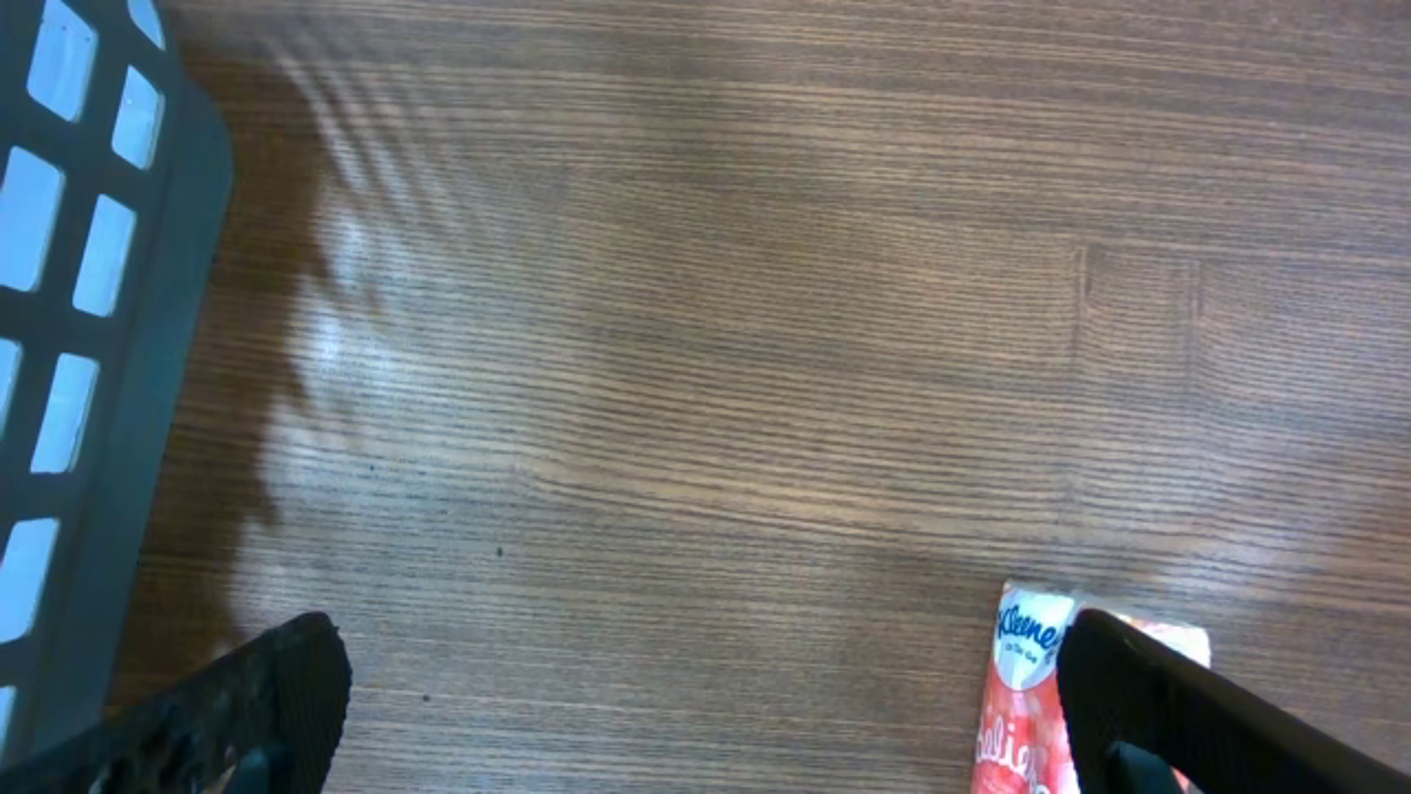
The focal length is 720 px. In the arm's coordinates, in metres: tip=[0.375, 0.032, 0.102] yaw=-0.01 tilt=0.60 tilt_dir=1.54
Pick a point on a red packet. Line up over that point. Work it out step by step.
Red packet: at (1021, 742)
Spot straight below the gripper: (699, 572)
Offset right in the picture: about 0.079 m
Offset up in the picture: about -0.037 m
Picture right, in the arm's axes = (cos(yaw), sin(yaw)) = (cos(-0.01), sin(-0.01)) = (1.000, -0.010)
Picture up, in the arm's axes = (-sin(yaw), cos(yaw)) = (0.010, 1.000)
Move = offset right * picture right + offset up * picture up = 0.079 * (1.000, -0.010) + (-0.037) * (0.010, 1.000) = (0.079, -0.038) m
Goal = tip + move = (0.375, 0.032) + (0.079, -0.038) = (0.454, -0.006) m
Length of the move = sqrt(0.079^2 + (-0.038)^2) = 0.088 m
Lined up already (within 0.02 m)? 0.088 >= 0.02, so no
